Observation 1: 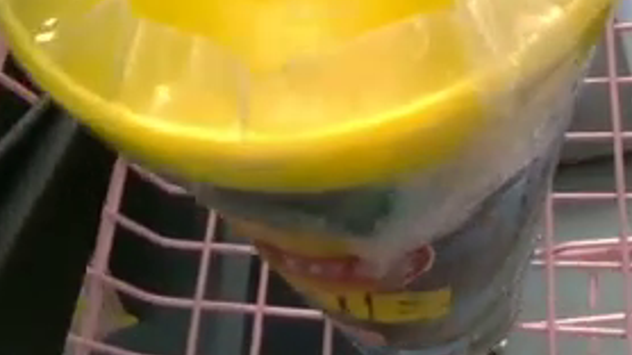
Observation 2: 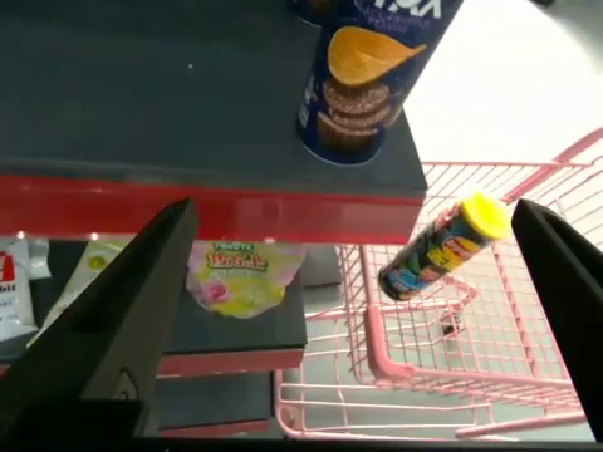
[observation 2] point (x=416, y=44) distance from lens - 21.0 centimetres
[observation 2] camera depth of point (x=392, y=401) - 112.4 centimetres
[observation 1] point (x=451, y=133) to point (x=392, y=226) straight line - 2.2 centimetres
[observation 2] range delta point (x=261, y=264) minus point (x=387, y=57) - 33.1 centimetres
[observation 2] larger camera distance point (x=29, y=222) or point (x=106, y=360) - Point (x=29, y=222)
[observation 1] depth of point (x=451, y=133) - 6.5 centimetres
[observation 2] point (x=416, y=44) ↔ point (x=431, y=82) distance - 199.6 centimetres
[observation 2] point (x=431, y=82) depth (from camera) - 201.7 centimetres
